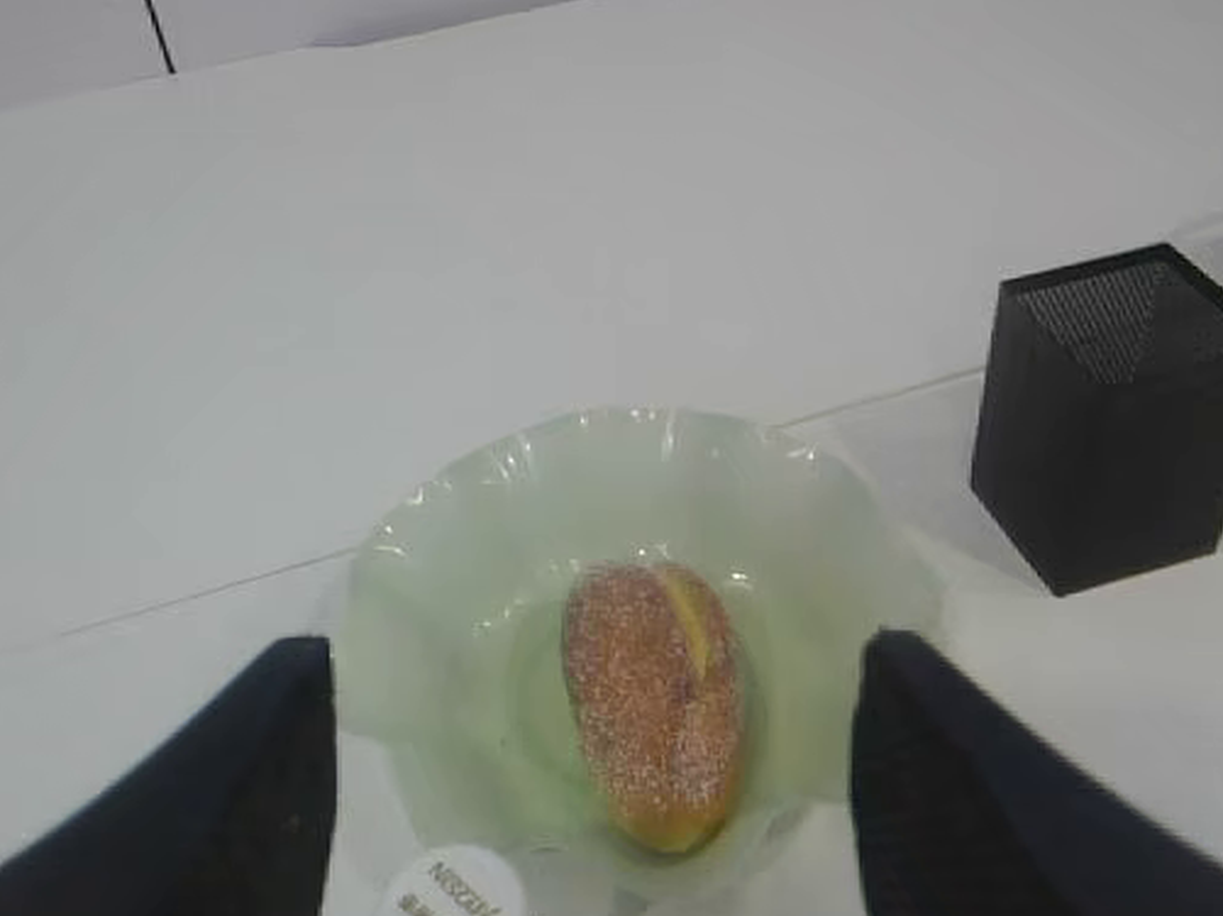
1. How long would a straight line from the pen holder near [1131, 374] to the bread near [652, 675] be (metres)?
approximately 0.204 m
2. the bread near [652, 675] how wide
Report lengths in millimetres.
approximately 56 mm
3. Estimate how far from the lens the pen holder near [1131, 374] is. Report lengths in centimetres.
approximately 43.4 cm
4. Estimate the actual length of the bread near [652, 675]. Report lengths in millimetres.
approximately 95 mm
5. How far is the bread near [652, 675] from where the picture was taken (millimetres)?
approximately 400 mm
